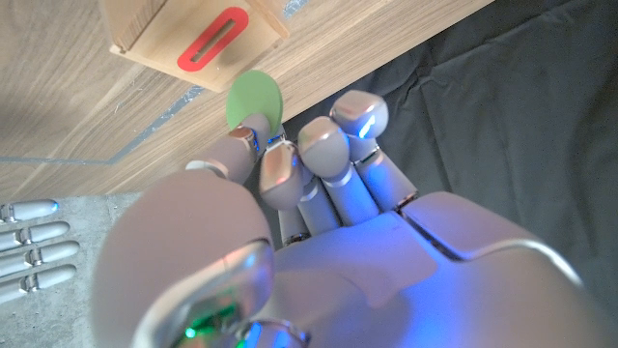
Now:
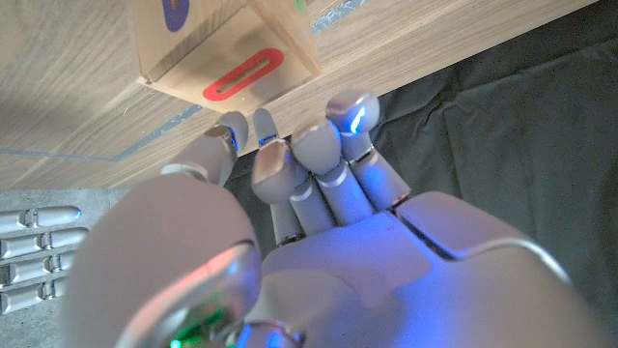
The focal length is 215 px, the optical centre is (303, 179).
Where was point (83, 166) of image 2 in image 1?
[80, 171]
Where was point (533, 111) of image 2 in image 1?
[502, 78]
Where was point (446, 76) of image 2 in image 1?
[421, 52]
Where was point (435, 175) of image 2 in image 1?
[417, 149]
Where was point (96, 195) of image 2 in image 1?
[94, 202]
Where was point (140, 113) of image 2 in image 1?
[130, 111]
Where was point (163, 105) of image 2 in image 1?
[152, 101]
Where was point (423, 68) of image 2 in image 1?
[396, 46]
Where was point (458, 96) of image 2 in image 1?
[432, 70]
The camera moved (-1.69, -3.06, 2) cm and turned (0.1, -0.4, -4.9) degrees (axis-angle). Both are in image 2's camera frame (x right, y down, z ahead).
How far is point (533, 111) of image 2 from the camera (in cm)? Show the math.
Same point in image 1: (502, 78)
Lens distortion: small, but non-square pixels can throw off triangulation
Estimated depth ≈ 38.1 cm
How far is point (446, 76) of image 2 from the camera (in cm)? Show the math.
Same point in image 1: (421, 52)
Lens distortion: small, but non-square pixels can throw off triangulation
Estimated depth ≈ 42.8 cm
